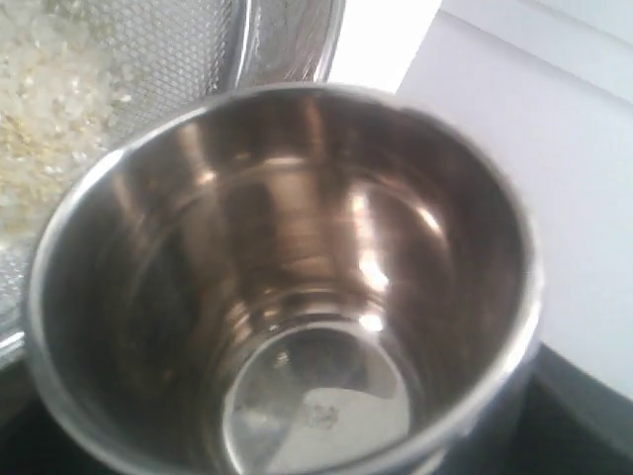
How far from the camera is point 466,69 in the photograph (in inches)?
32.11

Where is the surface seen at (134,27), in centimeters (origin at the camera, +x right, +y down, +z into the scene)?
(-6.4, -6.6, 17.3)

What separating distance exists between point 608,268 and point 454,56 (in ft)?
1.342

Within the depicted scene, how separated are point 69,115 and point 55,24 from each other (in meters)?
0.033

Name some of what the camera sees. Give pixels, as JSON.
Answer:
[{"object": "steel cup", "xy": [297, 296]}]

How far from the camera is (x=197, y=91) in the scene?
21.3cm

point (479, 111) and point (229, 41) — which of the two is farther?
point (479, 111)

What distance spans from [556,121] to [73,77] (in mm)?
721

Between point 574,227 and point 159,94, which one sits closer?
point 159,94

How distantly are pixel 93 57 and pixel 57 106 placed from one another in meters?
0.021

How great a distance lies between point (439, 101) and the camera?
0.841 meters

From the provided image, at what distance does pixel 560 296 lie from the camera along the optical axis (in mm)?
706

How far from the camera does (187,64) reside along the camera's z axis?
20.1 cm

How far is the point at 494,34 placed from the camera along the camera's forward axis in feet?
2.576

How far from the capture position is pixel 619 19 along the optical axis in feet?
2.199

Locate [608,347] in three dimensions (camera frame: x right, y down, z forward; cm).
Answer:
(40.6, 18.3, 68.2)

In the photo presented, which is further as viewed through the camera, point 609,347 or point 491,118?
point 491,118

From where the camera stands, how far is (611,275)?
66.9 centimetres
